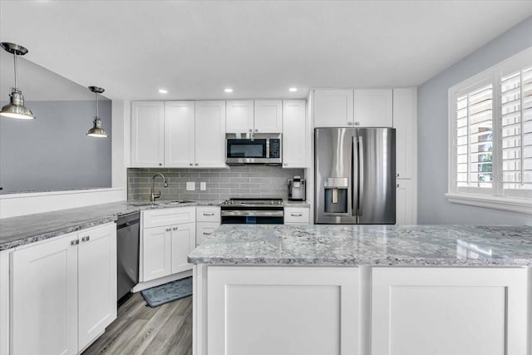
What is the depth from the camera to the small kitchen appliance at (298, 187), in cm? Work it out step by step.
Opposite edges: (296, 176), (296, 201)
Actual size across the view ≈ 35.4 cm
Apparent size = 201 − 176 = 25 px
Focal length ≈ 260 px
Depth = focal length × actual size / apparent size = 260 × 35.4 / 25 = 368.2 cm
